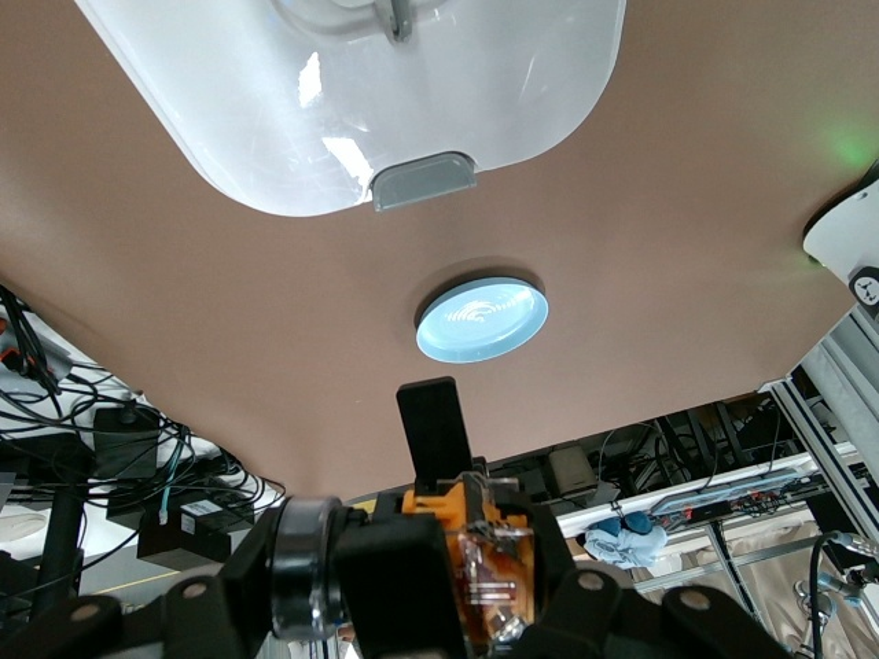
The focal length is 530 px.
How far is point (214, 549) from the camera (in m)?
1.075
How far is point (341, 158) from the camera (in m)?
0.294
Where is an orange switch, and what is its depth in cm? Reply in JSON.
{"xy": [482, 555], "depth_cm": 12.8}
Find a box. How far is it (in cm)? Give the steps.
Pixel: (414, 109)
Edge pixels: (150, 108), (592, 108)
Apparent size = 592 - 150 = 442 px
Real size ~ 23.2 cm
Depth = focal length * real size / apparent size = 530 * 23.2 / 442 = 27.8 cm
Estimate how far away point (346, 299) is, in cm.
64.6
